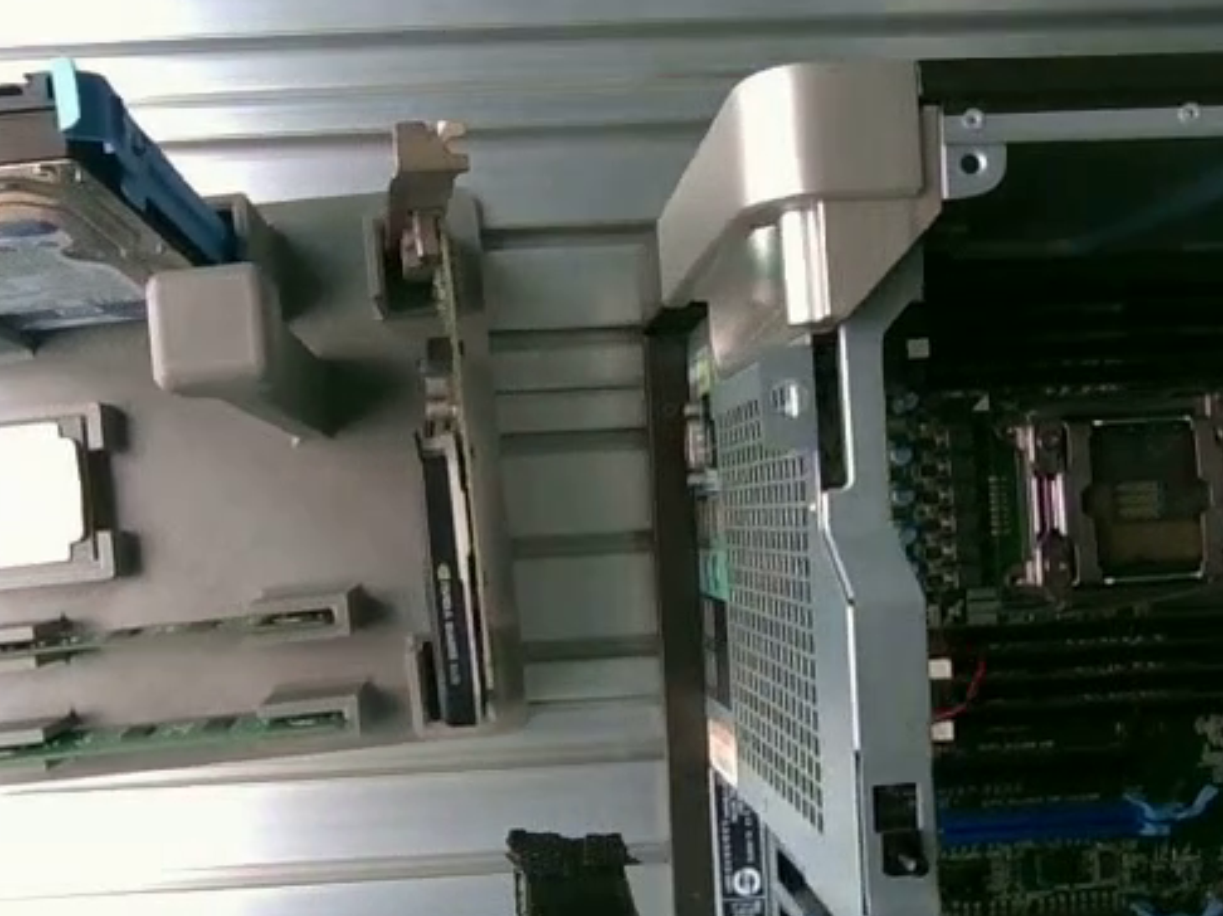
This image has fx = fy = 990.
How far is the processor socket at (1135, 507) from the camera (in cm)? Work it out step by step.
Real span: about 6.6 cm
Opposite edges: (1126, 406), (1143, 581)
Span in pixels = sqrt((1143 - 1126)^2 + (581 - 406)^2) = 176 px
Distance = focal length * real span / span in pixels = 990 * 6.6 / 176 = 37.1 cm
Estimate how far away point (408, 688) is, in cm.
36.6
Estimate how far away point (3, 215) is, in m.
0.250
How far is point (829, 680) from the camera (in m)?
0.229
